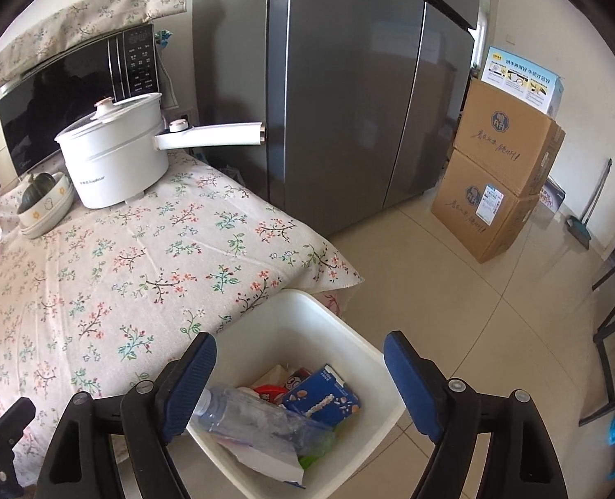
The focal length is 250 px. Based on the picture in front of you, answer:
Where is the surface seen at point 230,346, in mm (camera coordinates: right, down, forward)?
(-100, 126, 300)

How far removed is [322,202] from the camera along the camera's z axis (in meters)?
0.624

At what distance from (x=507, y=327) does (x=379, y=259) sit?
0.494 metres

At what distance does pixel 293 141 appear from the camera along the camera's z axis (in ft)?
1.507

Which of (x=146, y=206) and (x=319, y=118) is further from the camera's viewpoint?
(x=319, y=118)

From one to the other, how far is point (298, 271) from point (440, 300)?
0.545 m

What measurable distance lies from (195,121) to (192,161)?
19.36 inches

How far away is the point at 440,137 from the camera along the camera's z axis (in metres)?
0.824

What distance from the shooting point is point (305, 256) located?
0.311 meters

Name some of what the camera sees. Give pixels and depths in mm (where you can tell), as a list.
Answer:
- clear plastic bottle (254, 418)
- grey fridge (353, 102): 480 mm
- white trash bin (328, 328): 315 mm
- blue carton (324, 398): 330 mm

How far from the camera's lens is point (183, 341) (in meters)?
0.216

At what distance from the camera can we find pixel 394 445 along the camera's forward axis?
38.1cm

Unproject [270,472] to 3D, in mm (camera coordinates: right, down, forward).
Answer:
(-40, 247, 196)

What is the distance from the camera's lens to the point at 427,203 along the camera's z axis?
102.0 cm

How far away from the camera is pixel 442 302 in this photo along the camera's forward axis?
2.128 feet

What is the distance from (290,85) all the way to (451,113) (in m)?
0.749

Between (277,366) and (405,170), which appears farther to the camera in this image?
(405,170)

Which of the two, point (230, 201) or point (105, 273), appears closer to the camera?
point (105, 273)
